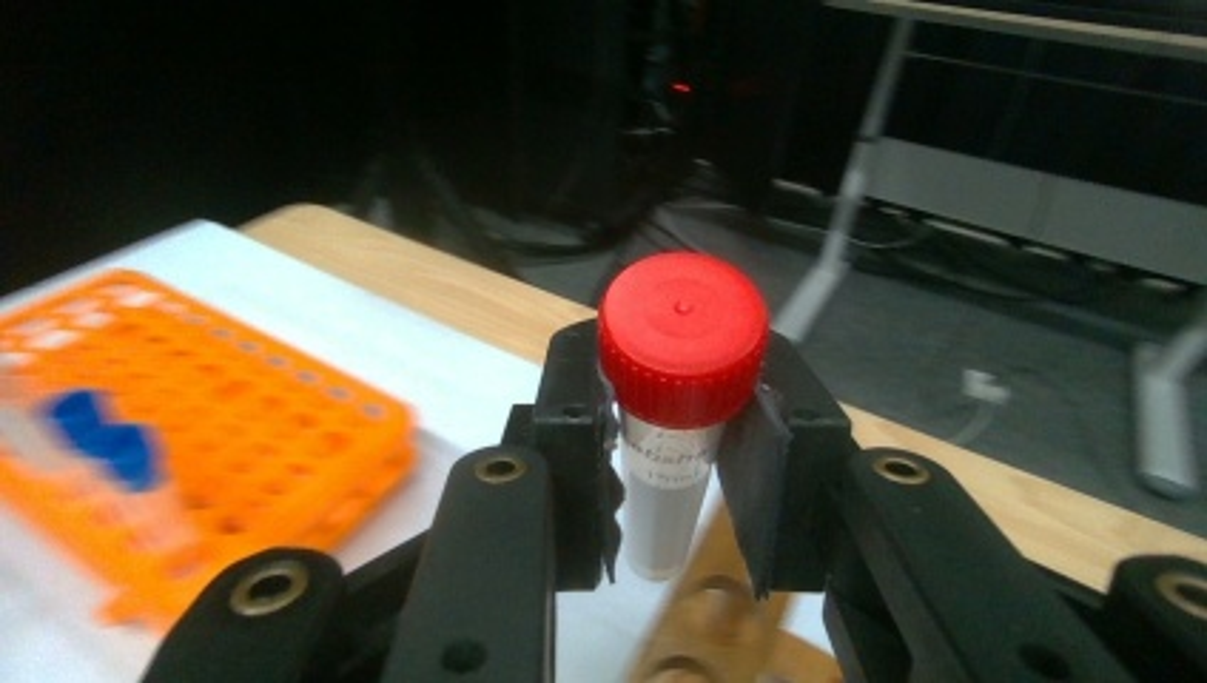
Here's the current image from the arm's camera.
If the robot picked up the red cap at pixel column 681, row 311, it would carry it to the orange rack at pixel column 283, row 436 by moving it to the left in the frame.
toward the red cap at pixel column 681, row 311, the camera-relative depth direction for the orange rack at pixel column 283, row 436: closer
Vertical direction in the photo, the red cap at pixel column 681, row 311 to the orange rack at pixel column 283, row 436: down.
